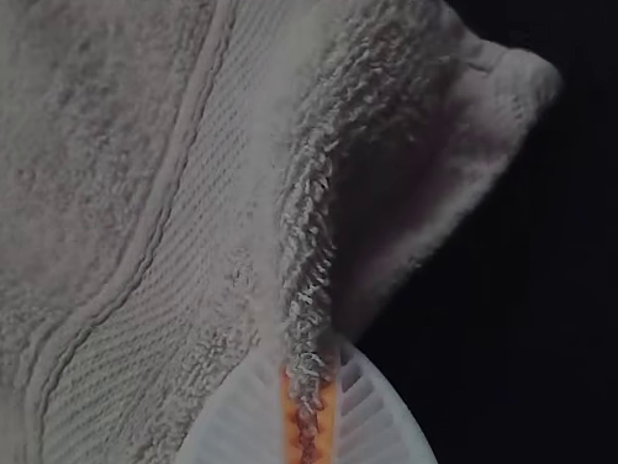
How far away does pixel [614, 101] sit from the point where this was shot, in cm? Approx. 13.1 centimeters
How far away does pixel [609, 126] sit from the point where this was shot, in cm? Approx. 13.1 centimeters
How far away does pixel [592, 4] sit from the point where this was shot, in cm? Approx. 13.6 centimeters
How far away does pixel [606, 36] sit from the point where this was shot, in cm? Approx. 13.4 centimeters
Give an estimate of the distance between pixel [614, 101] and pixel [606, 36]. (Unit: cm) Approx. 1.6 centimeters
